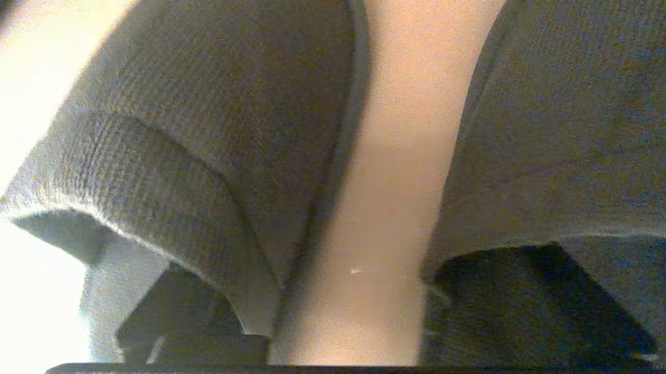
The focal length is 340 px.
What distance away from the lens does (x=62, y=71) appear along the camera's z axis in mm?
146

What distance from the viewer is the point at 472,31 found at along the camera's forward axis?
0.392 ft

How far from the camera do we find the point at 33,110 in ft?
0.480

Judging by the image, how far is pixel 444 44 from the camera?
12.1 centimetres

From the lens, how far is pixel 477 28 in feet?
0.391
